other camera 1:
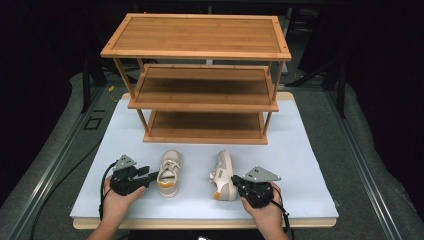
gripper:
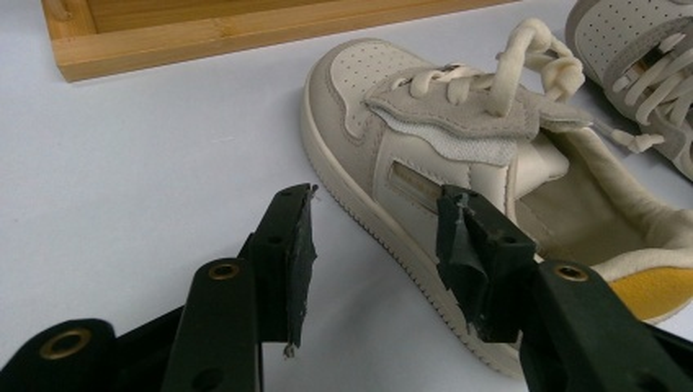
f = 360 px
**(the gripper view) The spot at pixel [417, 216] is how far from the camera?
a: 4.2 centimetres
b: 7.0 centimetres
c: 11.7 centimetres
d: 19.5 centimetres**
c

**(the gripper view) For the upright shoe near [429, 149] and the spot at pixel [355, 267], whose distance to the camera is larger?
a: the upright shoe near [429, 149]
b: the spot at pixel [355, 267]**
b

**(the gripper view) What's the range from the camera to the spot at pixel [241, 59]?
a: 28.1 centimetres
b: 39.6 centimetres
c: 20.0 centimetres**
c

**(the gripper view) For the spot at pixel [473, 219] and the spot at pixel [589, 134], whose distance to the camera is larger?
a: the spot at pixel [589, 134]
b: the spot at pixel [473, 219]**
a

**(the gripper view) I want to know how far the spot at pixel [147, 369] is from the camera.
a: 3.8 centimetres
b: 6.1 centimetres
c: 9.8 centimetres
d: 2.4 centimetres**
b

